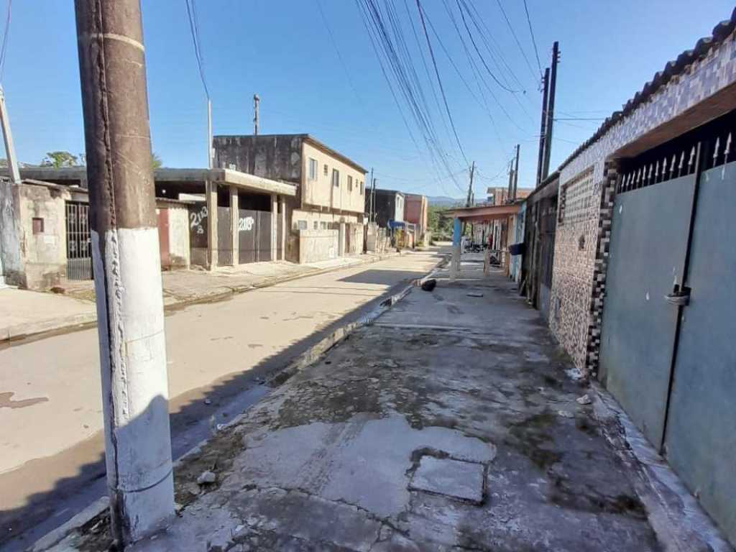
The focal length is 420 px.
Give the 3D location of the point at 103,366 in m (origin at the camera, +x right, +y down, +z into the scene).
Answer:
(-1.42, 0.48, 2.22)

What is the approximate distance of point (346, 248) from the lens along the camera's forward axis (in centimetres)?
3262

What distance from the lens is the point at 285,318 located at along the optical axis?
31.3ft

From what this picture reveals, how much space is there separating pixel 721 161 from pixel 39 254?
43.0 feet

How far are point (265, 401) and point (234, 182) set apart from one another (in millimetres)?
14789

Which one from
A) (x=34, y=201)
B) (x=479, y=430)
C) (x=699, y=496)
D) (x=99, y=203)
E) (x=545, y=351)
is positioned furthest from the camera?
(x=34, y=201)

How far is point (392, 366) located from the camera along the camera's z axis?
559 centimetres

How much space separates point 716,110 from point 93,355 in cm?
788

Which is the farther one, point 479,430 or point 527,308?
point 527,308

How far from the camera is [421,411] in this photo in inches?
163

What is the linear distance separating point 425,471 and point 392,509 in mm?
507

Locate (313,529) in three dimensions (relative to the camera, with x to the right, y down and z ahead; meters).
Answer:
(-0.32, 1.49, 2.45)

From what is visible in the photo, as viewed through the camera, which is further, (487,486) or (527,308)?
(527,308)

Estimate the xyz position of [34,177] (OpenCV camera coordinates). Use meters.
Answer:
(-15.31, -4.54, 19.08)

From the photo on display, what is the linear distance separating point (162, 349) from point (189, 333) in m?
5.97

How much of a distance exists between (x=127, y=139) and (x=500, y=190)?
48636 millimetres

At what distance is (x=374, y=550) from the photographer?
2301 millimetres

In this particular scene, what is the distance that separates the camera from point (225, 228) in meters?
17.9

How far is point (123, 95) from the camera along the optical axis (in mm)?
2098

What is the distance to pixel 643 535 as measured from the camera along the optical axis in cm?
248

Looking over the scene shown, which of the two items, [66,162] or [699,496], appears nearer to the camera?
[699,496]

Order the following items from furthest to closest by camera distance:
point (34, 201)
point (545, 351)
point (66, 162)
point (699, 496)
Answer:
point (66, 162), point (34, 201), point (545, 351), point (699, 496)

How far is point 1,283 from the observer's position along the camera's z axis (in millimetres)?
10250
